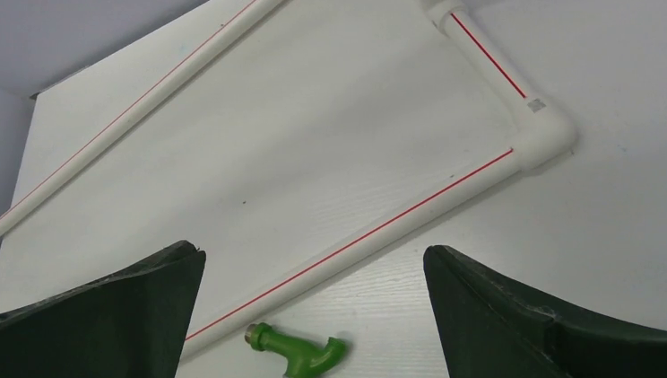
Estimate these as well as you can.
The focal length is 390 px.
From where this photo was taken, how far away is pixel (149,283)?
3.7 in.
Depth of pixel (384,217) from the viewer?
It's roughly 14.9 in from the lens.
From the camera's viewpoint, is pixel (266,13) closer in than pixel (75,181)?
Yes
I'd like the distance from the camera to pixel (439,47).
About 16.1 in.
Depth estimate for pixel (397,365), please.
Maybe 13.2 in.
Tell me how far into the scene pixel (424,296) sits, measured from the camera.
I'd say 13.5 in.
